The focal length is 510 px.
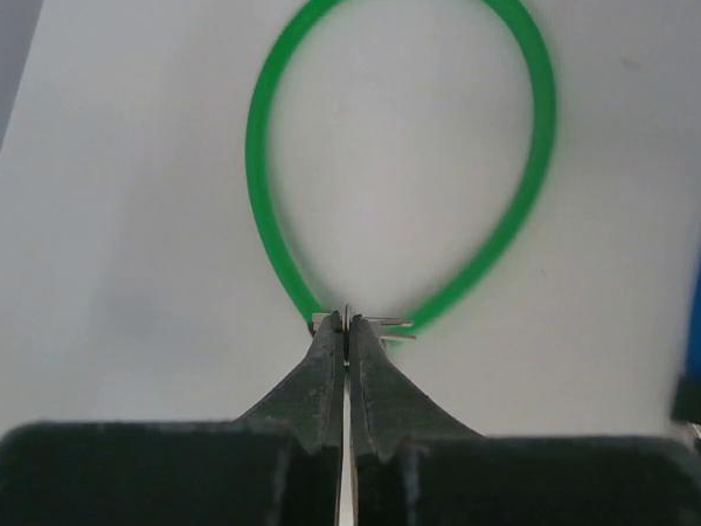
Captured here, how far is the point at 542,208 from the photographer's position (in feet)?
0.88

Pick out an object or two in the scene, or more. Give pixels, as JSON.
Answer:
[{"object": "green cable lock", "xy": [264, 142]}, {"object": "small silver key", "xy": [323, 320]}]

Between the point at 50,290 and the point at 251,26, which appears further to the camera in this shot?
the point at 50,290

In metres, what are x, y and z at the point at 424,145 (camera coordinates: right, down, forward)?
(0.043, -0.069, 0.295)

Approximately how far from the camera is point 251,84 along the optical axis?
342 millimetres

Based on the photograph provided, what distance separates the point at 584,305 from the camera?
0.26 metres

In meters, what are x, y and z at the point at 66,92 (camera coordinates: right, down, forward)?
(-0.231, -0.138, 0.408)

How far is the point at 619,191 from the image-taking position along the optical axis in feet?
0.84

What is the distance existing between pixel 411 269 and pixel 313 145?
0.10 meters

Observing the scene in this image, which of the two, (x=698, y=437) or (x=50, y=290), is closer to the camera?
(x=698, y=437)

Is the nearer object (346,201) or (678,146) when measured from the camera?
(678,146)

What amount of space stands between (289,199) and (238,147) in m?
0.05

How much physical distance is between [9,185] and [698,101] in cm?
49.6

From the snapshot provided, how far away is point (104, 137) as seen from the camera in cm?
39.0

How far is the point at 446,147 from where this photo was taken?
29.1 centimetres

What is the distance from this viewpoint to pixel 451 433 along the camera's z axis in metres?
0.07

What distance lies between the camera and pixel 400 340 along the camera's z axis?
0.29 m

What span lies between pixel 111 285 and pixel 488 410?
11.15 inches
